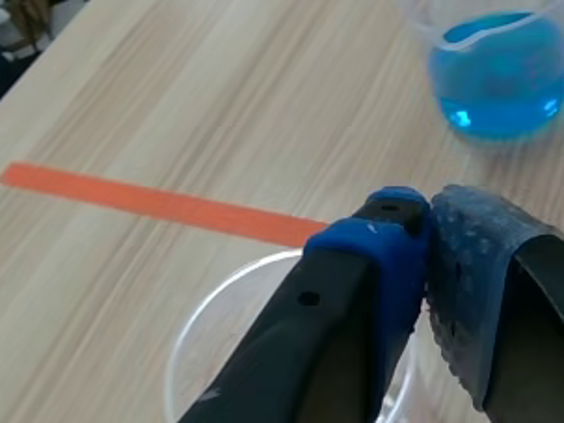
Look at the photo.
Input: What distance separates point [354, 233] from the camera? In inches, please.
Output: Close to 4.1 in.
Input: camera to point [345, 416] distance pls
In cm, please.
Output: 9.5 cm from the camera.
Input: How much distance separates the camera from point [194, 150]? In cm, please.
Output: The camera is 48.5 cm from point [194, 150].
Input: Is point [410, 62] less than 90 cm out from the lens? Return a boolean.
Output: true
